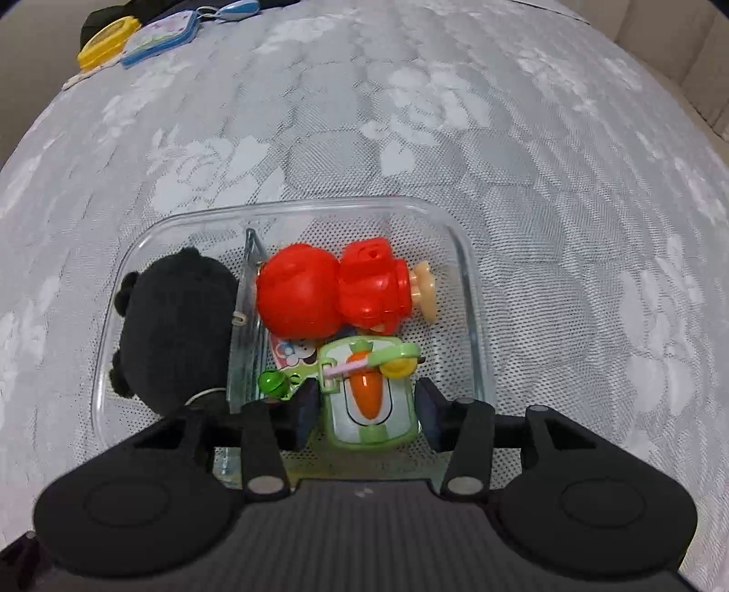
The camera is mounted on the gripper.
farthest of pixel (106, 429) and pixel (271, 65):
pixel (271, 65)
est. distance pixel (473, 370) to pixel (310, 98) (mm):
361
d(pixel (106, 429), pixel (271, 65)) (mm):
512
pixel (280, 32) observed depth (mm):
474
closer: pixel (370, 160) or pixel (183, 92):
pixel (370, 160)
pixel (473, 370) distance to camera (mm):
218
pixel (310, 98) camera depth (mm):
359
